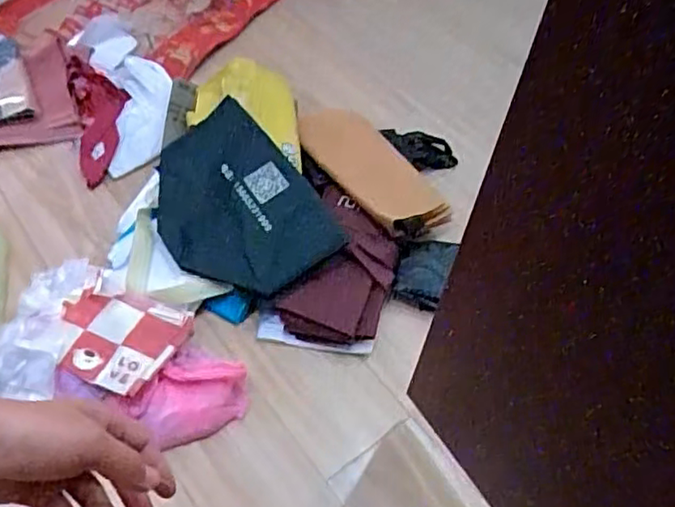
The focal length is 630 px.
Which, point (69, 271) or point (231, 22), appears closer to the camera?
point (69, 271)

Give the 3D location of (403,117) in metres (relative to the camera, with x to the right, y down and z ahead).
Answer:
(0.113, -0.231, 1.081)

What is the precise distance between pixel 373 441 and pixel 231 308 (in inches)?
9.31

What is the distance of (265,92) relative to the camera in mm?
890

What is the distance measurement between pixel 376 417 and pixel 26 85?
702 millimetres

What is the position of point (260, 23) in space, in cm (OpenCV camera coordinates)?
(-14.0, -41.7, 115.2)

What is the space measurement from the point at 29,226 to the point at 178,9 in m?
0.503

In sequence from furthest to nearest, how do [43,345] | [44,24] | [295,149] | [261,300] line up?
[44,24], [295,149], [261,300], [43,345]

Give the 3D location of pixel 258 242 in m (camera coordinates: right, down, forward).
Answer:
(-0.099, -0.014, 0.798)

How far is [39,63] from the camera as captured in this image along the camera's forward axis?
988mm

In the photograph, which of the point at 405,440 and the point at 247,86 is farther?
the point at 247,86

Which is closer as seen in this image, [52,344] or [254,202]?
[52,344]

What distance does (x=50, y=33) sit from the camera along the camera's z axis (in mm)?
1083

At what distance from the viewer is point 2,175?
34.48 inches

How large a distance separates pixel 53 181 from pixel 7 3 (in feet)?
1.428

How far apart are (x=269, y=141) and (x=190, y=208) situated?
0.441 feet

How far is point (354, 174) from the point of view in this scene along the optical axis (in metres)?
0.911

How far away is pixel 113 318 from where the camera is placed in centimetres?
72.4

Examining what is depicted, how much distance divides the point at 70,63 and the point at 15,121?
0.121 m

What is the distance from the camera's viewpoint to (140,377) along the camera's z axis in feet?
2.255

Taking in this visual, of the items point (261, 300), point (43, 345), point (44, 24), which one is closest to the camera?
point (43, 345)

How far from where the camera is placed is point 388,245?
84.3 cm

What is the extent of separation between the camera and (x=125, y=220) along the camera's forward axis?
84.8cm
